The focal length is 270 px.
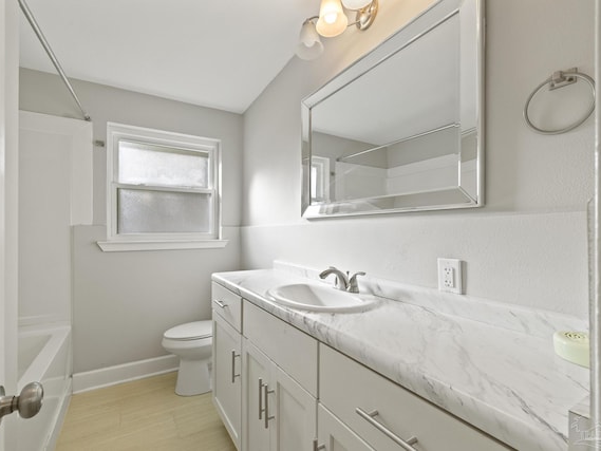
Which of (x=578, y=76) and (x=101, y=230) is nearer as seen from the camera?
(x=578, y=76)

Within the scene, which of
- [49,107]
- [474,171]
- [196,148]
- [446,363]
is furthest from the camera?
[196,148]

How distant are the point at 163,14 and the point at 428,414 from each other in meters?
2.08

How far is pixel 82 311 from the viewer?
2.01 meters

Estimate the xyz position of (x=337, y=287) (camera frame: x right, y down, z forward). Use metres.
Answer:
(0.18, 0.30, 1.33)

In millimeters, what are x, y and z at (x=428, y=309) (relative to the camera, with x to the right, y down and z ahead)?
(461, 306, 1011)

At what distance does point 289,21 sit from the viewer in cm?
160

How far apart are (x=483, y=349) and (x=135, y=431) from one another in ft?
6.37

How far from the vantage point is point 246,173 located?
8.58 ft

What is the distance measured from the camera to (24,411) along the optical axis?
447 mm

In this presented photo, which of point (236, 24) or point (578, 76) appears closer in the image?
point (578, 76)

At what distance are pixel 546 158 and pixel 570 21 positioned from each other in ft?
1.12

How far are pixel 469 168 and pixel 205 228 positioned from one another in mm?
2232

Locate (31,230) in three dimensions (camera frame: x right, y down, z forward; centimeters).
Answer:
(-167, 3, 165)

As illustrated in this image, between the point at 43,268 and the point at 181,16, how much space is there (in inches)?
70.7

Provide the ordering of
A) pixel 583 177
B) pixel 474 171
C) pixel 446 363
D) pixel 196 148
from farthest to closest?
pixel 196 148, pixel 474 171, pixel 583 177, pixel 446 363

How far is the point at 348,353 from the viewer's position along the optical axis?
0.71 metres

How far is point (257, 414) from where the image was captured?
1.17 m

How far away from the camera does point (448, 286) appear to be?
3.17 ft

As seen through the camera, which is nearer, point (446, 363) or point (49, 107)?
point (446, 363)

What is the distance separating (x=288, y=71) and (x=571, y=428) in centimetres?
215

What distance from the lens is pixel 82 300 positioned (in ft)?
6.61

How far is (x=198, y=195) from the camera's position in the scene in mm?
2573
